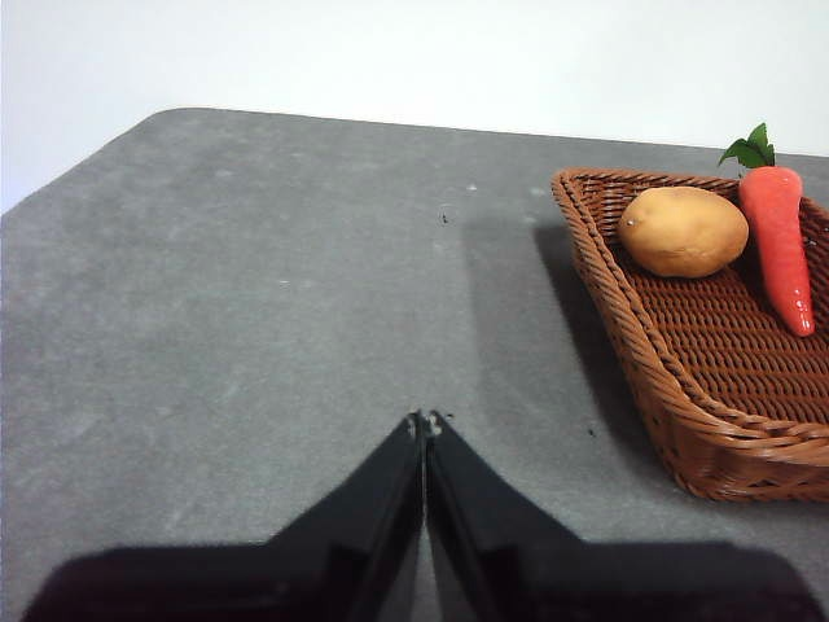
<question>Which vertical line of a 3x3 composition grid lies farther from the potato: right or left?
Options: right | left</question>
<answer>left</answer>
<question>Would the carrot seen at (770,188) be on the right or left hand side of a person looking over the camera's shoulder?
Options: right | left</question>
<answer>right</answer>
